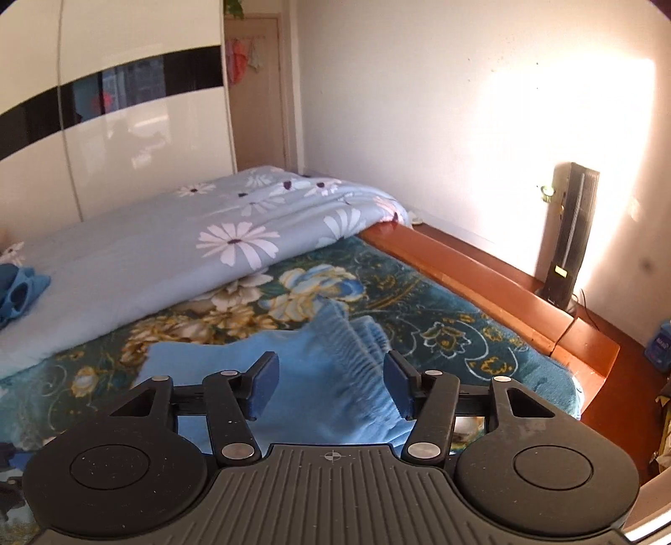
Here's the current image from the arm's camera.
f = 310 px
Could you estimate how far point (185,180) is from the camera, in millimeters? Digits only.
1716

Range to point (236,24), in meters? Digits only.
2.405

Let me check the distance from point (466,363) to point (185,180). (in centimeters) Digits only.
186.4

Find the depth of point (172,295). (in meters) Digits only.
0.594

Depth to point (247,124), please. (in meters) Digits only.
3.095

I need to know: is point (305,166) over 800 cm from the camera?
no

